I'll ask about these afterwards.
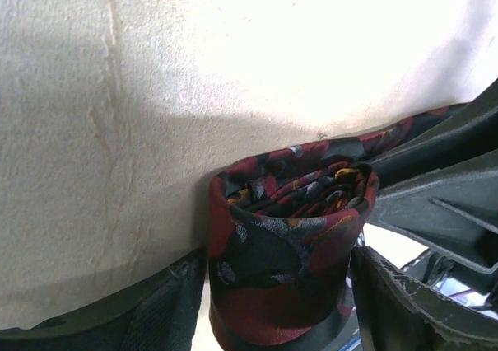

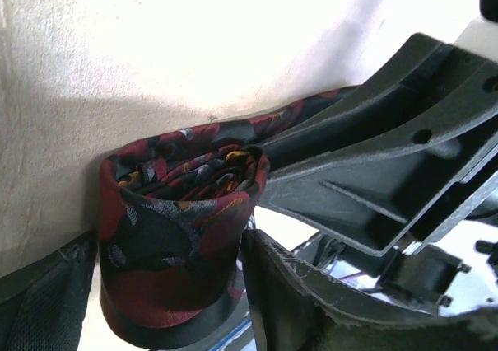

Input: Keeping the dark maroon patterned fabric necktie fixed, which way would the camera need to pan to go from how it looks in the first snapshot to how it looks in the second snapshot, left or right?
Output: Right
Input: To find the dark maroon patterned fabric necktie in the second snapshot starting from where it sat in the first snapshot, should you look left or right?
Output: Left
